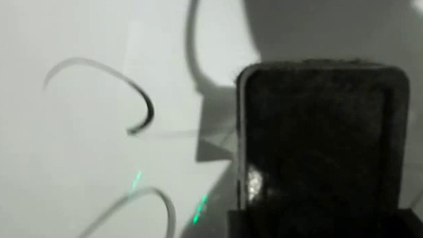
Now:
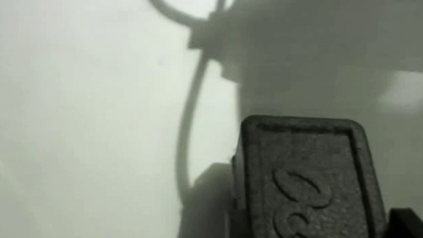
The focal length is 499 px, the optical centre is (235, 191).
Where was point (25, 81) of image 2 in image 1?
out of view
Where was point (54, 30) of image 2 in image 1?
out of view
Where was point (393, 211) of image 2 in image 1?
on the gripper
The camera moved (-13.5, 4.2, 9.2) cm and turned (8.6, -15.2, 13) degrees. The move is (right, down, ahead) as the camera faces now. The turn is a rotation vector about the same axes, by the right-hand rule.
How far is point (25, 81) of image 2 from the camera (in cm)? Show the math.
Match in image 1: out of view, so can't triangulate
Estimated depth ≈ 28.9 cm
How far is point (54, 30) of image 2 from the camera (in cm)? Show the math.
Match in image 1: out of view, so can't triangulate
Estimated depth ≈ 30.3 cm
